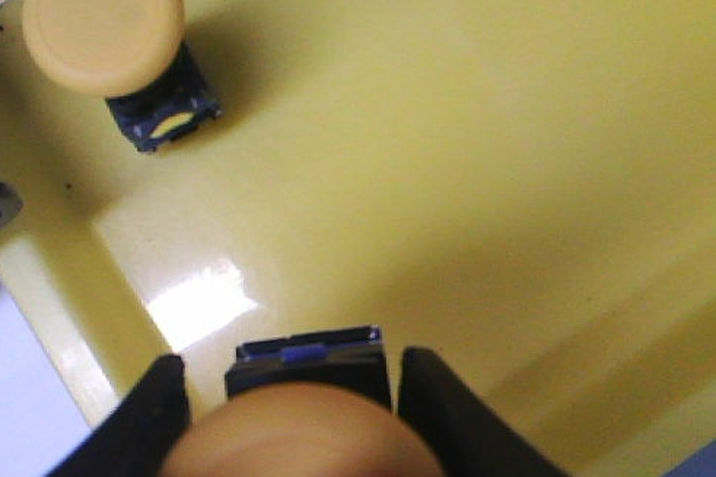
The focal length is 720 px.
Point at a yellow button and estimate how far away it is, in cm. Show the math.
Pixel: (102, 3)
Endpoints: (24, 17), (183, 17)
Apparent span = 183 − 24 = 159 px
True span ≈ 3.8 cm
Depth = focal length × true span ÷ apparent span = 720 × 3.8 ÷ 159 = 17.2 cm
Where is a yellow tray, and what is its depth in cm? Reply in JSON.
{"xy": [486, 148], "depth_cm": 24.7}
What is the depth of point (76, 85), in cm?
17.4
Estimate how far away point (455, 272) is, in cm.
24.3
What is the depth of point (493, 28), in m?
0.25
